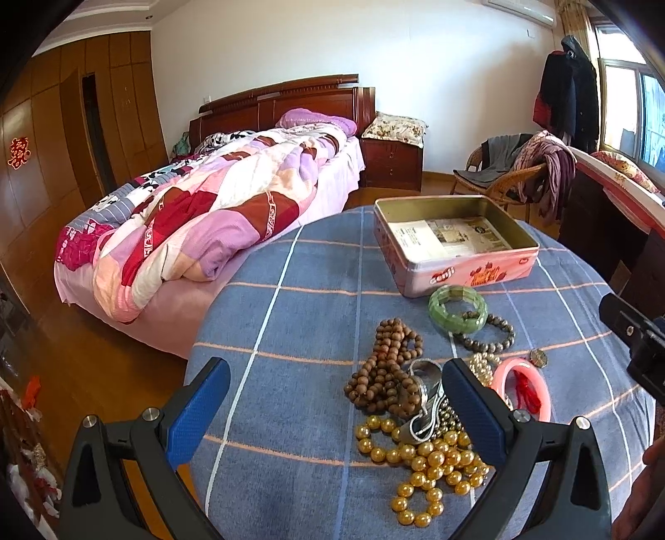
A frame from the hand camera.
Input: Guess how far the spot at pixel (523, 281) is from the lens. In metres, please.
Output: 0.270 metres from the camera.
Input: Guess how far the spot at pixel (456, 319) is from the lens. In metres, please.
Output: 0.213 metres from the camera.
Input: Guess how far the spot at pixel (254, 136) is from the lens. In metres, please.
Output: 1.478 metres from the camera.
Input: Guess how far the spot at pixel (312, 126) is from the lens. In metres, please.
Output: 1.648 metres from the camera.
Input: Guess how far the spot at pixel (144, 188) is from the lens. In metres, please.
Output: 0.930 metres from the camera.
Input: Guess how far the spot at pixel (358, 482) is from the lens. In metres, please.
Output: 0.133 metres from the camera.
